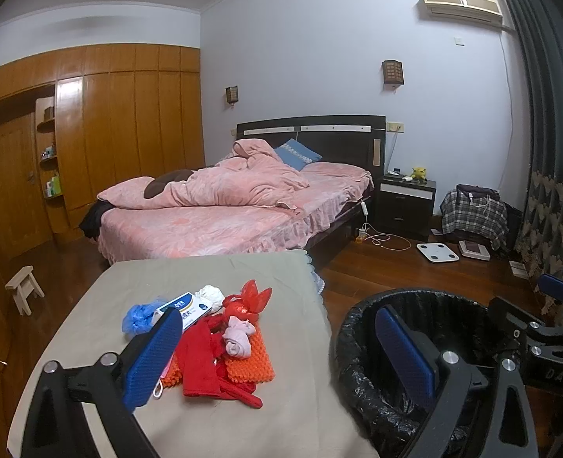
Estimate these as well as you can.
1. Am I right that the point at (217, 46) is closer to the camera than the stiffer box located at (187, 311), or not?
no
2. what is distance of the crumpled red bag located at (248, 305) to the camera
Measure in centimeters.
36.0 centimeters, roughly.
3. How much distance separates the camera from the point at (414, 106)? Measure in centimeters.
Approximately 176.6 centimeters.
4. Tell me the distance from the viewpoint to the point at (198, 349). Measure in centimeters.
Approximately 26.8 centimeters.
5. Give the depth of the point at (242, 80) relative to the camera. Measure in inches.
Roughly 109.7 inches from the viewpoint.
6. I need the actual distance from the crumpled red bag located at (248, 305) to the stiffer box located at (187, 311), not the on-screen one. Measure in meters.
It comes to 0.100 meters.
